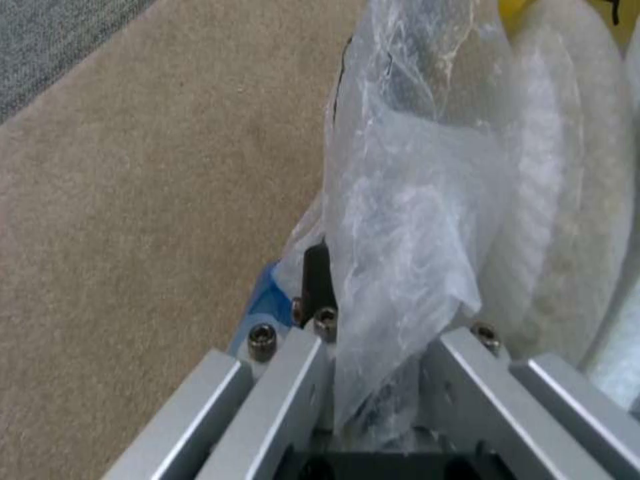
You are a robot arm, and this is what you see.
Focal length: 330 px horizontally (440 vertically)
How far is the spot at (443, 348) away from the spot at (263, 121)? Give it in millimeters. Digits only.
337
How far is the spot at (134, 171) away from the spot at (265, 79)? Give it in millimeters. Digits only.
170
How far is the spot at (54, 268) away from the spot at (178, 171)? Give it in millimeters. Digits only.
128
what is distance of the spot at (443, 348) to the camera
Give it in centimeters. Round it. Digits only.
9
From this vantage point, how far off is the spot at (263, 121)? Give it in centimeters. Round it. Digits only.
38
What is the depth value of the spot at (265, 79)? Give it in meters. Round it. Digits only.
0.40
